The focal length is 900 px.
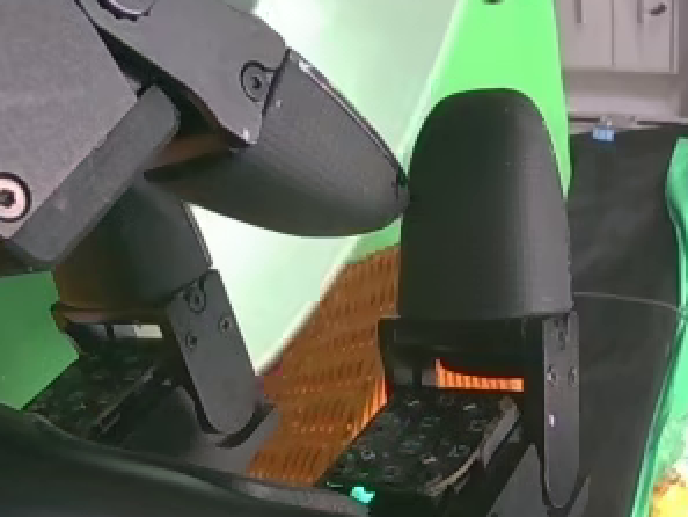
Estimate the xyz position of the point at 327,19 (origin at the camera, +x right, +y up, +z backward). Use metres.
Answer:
(-0.005, 0.091, -0.356)

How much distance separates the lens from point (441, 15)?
13.84 inches

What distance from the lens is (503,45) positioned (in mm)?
702

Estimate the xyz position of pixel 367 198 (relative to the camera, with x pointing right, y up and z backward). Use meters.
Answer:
(0.005, 0.011, -0.167)

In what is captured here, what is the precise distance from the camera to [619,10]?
2.042m

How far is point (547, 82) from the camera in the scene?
801 mm

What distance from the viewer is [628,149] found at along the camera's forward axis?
1292mm

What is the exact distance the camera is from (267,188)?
15.5 centimetres

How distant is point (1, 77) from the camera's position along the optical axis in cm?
10.8

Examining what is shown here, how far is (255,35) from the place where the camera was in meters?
0.140

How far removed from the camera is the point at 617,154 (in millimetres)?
1288
